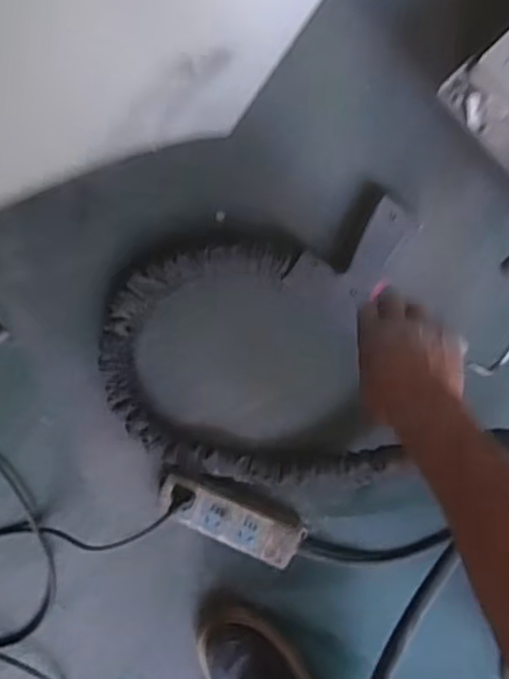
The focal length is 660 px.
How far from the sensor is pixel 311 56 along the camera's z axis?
0.740 m

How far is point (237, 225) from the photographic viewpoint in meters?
0.757

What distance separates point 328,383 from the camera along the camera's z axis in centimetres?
79.1

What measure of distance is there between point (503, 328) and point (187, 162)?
16.90 inches

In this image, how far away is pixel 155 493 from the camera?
2.806ft

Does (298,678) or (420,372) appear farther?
(298,678)

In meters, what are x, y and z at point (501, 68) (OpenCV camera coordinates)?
(0.239, -0.261, 0.585)

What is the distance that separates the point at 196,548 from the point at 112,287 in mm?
344

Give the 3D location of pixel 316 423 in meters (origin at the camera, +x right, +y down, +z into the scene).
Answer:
(0.075, 0.096, 0.801)

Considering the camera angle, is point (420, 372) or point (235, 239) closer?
point (420, 372)

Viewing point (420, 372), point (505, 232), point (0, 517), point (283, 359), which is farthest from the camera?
point (0, 517)

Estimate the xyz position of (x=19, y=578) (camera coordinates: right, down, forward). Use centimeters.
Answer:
(-28.1, 28.4, 90.8)

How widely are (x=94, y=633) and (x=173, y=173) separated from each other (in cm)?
58.5

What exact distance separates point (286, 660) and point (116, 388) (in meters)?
0.388

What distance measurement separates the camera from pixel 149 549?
2.959 ft

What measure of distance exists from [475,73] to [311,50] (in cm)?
21.3

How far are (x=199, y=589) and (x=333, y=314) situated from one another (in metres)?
0.387

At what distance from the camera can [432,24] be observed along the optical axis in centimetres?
70.7

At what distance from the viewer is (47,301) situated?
0.855 metres

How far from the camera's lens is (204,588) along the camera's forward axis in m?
0.891

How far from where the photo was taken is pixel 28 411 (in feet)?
2.856

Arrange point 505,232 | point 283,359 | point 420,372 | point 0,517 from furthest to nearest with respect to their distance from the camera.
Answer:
1. point 0,517
2. point 283,359
3. point 505,232
4. point 420,372
